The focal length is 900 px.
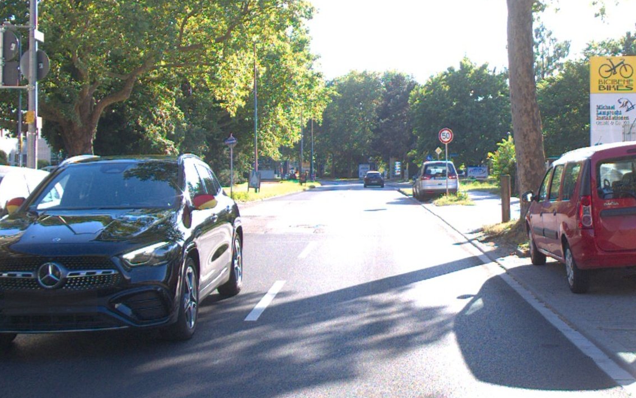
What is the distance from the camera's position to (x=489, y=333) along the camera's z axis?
26.6 ft

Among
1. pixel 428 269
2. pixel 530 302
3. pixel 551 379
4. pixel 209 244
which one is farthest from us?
pixel 428 269

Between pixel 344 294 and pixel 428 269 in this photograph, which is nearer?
pixel 344 294

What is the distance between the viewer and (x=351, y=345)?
7.62 metres

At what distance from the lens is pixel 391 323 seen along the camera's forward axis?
8.58 m

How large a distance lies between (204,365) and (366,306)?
3.02 m

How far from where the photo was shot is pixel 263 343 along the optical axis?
7667mm

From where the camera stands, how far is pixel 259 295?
34.3ft

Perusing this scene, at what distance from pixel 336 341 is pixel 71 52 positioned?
1509 inches

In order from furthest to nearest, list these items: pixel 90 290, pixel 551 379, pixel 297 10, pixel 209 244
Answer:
pixel 297 10 > pixel 209 244 > pixel 90 290 > pixel 551 379

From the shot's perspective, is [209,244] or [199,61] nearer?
[209,244]

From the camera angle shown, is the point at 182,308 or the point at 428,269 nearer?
the point at 182,308

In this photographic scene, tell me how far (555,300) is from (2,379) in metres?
5.73

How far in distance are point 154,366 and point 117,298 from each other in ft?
2.80

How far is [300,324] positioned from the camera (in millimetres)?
8501

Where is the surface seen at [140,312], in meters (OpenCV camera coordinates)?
(-1.49, 0.90, 7.80)

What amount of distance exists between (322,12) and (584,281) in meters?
35.9

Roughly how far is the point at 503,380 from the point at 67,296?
366 cm

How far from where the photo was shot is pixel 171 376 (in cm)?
664

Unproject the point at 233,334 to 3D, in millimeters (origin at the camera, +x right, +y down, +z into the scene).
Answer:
(-745, 1142, 8159)

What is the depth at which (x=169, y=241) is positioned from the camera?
798 cm

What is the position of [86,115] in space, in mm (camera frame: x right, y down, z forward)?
(-11609, -4041, 46699)

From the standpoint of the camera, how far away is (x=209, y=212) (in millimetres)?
9063
